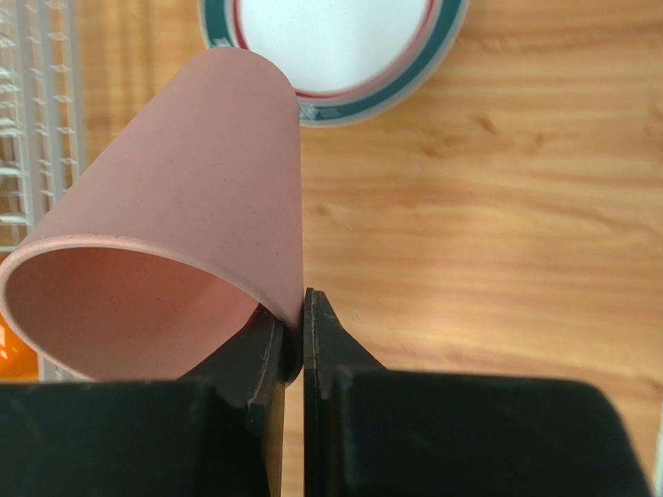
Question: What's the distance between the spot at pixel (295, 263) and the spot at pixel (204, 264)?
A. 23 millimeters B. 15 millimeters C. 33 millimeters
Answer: C. 33 millimeters

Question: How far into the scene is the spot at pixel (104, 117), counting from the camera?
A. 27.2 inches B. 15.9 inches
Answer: B. 15.9 inches

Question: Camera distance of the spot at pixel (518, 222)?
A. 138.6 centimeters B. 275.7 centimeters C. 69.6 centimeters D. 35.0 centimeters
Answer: D. 35.0 centimeters

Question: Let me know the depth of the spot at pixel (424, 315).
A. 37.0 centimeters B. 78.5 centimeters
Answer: A. 37.0 centimeters

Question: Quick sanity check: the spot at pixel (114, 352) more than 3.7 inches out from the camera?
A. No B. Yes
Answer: B. Yes

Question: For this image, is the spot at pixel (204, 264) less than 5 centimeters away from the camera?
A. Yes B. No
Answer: B. No

